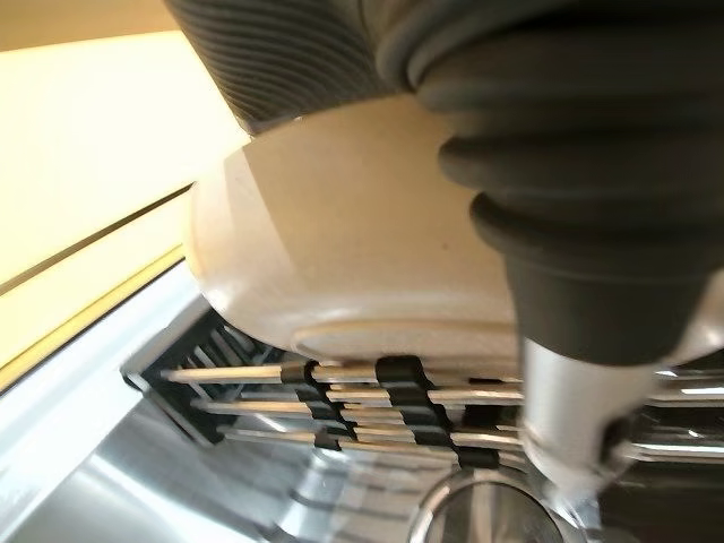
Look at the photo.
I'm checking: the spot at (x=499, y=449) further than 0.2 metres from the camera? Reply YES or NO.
NO.
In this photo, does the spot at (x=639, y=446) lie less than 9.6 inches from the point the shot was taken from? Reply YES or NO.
YES.
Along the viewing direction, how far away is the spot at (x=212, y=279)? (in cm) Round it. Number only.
14
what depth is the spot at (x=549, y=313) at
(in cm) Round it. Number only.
6
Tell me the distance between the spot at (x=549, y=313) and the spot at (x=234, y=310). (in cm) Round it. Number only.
12
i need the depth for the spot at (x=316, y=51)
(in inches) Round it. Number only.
4
